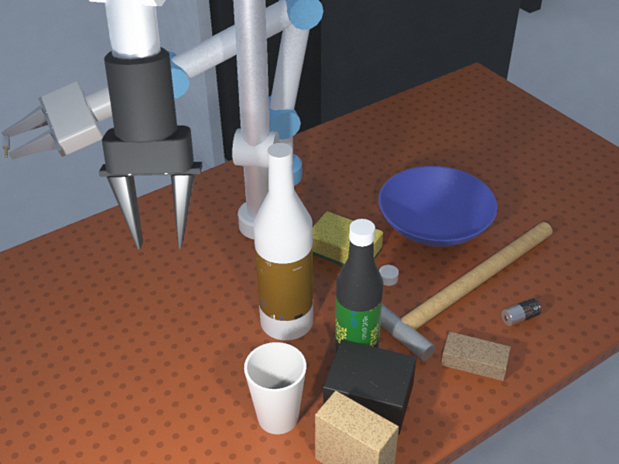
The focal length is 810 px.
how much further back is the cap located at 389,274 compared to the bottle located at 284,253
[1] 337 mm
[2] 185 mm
2

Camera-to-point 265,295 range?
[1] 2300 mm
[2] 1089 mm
2

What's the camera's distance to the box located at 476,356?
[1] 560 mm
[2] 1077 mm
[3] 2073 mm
2

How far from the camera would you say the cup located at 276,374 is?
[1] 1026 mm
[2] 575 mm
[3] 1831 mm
1

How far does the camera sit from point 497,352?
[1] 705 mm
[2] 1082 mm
2

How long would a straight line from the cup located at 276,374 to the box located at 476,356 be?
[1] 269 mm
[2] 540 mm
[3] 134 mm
1

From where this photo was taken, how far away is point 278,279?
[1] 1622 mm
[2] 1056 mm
2

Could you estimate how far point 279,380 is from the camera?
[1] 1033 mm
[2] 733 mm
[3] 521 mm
1

